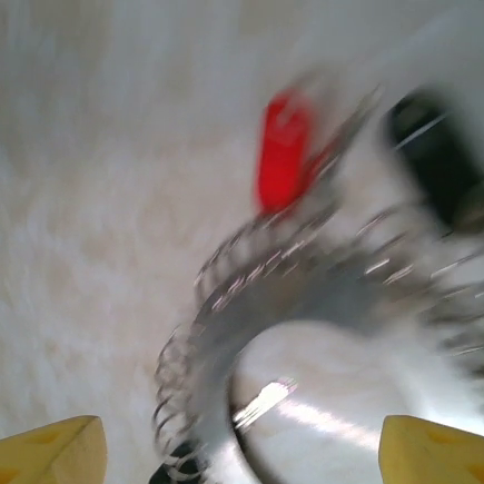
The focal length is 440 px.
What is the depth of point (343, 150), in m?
0.157
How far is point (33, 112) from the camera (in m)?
0.265
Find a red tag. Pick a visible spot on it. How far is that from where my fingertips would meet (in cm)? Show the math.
Where the fingertips would meet: pixel (243, 437), depth ≈ 9.3 cm
Red tag: pixel (290, 117), depth ≈ 15.6 cm
Ahead = object depth - fingertip depth = 15.6 - 9.3 = 6.3 cm
Right of the fingertips ≈ 1.7 cm
Down from the fingertips ≈ -9.0 cm
Straight-line distance = sqrt(ahead^2 + right^2 + down^2) = sqrt(6.3^2 + 1.7^2 + (-9.0)^2) = 11.1 cm
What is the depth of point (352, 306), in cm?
16.3
